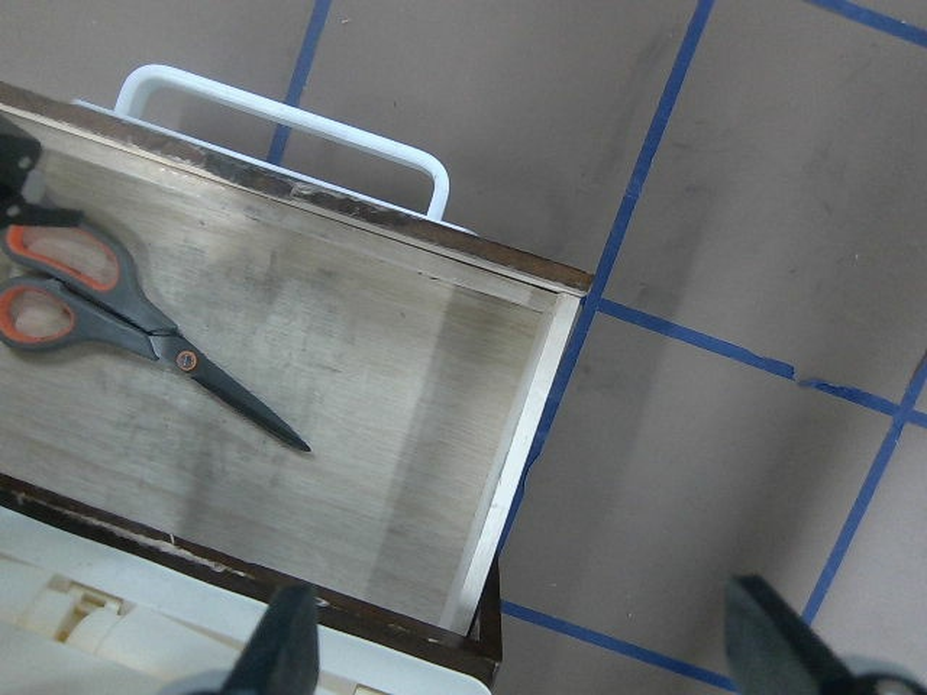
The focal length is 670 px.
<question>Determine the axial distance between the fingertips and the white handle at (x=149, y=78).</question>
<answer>18.4 cm forward.</answer>
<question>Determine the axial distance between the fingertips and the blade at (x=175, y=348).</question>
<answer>20.8 cm forward.</answer>
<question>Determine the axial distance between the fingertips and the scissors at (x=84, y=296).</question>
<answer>20.7 cm forward.</answer>
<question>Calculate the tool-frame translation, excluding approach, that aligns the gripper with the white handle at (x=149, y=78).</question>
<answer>Move the gripper 16.8 cm left and 17.4 cm up.</answer>
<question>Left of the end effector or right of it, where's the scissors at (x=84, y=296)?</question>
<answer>I'm going with left.</answer>
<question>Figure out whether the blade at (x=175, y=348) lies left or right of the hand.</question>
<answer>Left for the blade at (x=175, y=348).</answer>
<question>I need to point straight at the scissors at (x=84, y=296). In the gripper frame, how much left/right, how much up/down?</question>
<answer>In the gripper's frame, pointing the fingers straight at the scissors at (x=84, y=296) calls for a shift of 21.8 cm left and 6.7 cm up.</answer>
